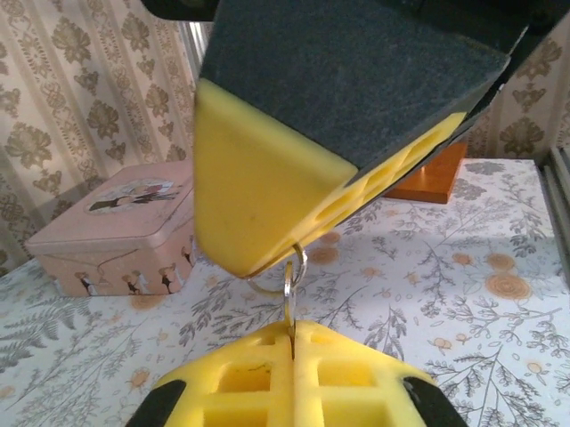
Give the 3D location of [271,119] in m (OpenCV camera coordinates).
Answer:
(-0.003, -0.016, 0.061)

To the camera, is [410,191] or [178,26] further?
[178,26]

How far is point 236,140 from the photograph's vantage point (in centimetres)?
6.3

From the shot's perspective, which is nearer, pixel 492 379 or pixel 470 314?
pixel 492 379

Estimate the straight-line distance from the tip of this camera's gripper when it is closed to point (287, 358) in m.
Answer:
0.023

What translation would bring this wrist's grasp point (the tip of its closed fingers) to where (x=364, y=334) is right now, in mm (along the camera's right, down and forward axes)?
(70, 79, 231)

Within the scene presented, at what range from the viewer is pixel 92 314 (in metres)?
0.408

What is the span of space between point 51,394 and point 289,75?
389 millimetres

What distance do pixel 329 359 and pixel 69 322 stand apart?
434 mm

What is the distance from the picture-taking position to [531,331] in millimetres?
300

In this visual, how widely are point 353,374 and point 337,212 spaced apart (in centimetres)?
3.5

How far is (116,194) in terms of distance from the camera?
502 millimetres

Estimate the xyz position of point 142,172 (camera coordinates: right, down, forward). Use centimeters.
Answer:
(-24.0, -6.9, 57.1)

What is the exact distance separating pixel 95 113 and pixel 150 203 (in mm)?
301

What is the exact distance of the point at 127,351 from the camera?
35.0 cm

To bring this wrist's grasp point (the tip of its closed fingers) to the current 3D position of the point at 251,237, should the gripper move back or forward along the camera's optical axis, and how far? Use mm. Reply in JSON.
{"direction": "back", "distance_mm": 22}

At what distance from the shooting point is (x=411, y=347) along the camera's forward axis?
1.000 ft

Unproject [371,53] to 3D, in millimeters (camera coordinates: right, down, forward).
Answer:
(14, -27, 58)

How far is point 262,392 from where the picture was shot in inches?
2.38

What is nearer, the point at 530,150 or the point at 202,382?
the point at 202,382

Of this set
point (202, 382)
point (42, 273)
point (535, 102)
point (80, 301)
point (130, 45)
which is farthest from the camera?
point (130, 45)

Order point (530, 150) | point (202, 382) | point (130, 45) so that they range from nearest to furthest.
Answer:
point (202, 382) < point (530, 150) < point (130, 45)

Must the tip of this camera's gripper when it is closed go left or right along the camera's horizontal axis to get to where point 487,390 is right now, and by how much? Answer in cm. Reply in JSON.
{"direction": "right", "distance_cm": 15.0}

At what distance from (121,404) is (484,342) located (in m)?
0.319

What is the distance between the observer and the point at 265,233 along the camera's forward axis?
0.069 metres

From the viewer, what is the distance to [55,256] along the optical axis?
1.340ft

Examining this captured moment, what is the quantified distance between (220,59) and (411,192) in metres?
0.506
